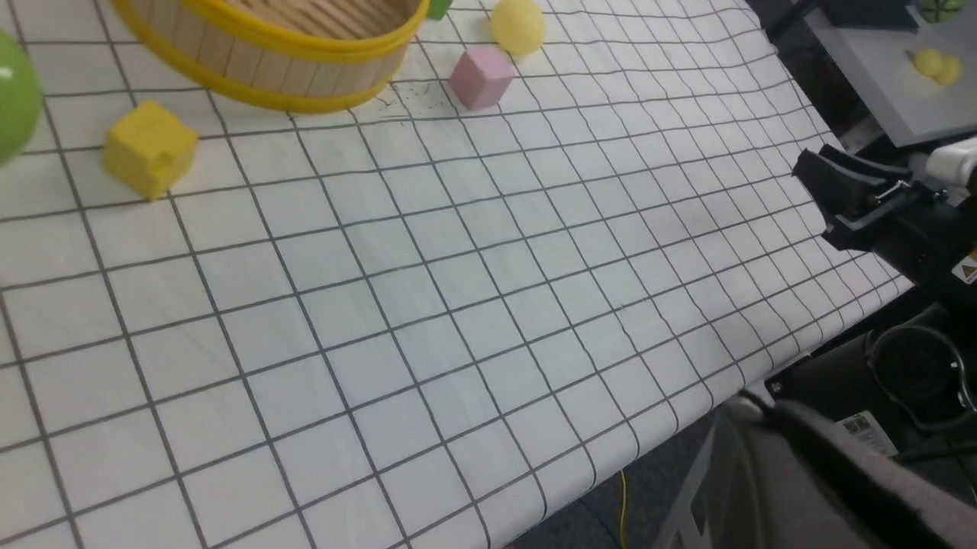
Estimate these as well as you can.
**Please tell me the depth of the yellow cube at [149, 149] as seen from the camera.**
39.2 cm

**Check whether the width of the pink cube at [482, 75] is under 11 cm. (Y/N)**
Y

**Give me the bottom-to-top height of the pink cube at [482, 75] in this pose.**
4.4 cm

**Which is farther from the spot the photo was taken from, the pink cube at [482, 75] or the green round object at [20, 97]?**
the pink cube

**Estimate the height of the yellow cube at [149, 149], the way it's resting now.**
3.6 cm

